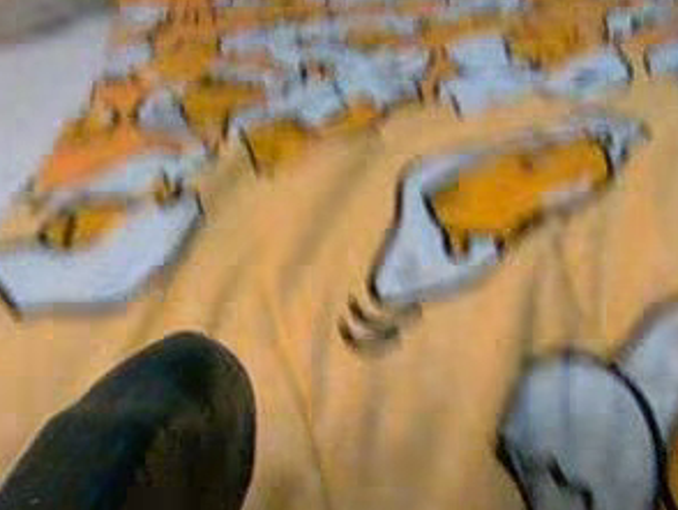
<question>Estimate, in the real 3D scene, the distance from the spot at pixel (563, 148) to the spot at pixel (280, 139).</question>
<answer>approx. 22.2 centimeters</answer>
<question>Camera distance of the spot at pixel (492, 291)?</question>
<answer>approx. 47.2 centimeters</answer>
<question>Determine whether the spot at pixel (593, 261) is positioned at a distance of less than 110 centimeters from the camera. (Y/N)</question>
<answer>Y</answer>
<question>whats closer to the camera the spot at pixel (563, 148) or the spot at pixel (5, 188)</question>
<answer>the spot at pixel (563, 148)</answer>
<question>What distance is the spot at pixel (42, 206) from the camera at?</question>
<answer>approx. 66.8 centimeters</answer>
<question>Say which is nearer to the lens: the spot at pixel (280, 139) or the spot at pixel (526, 195).</question>
<answer>the spot at pixel (526, 195)</answer>
<question>I want to know how far the spot at pixel (5, 188) is from the spot at pixel (593, 261).</question>
<answer>approx. 47.5 centimeters</answer>
<question>Any idea how far the spot at pixel (42, 206) is from the spot at pixel (526, 195)?</question>
<answer>approx. 32.9 centimeters</answer>
